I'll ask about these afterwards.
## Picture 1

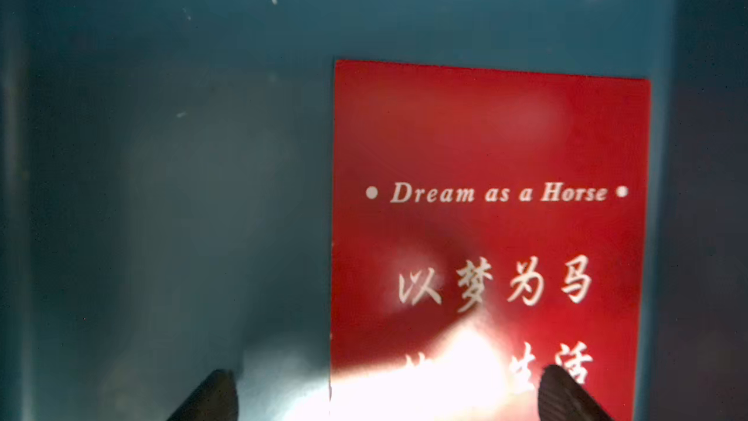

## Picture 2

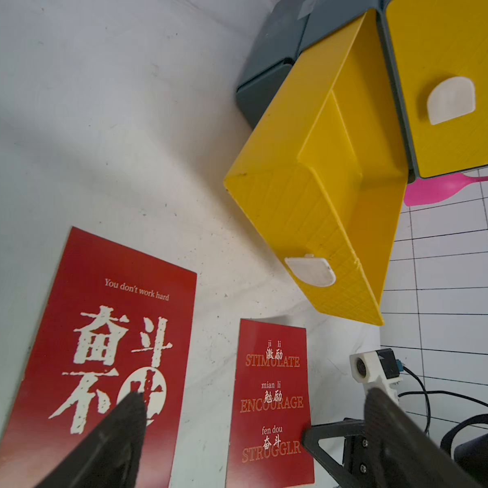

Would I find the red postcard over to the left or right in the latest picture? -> left
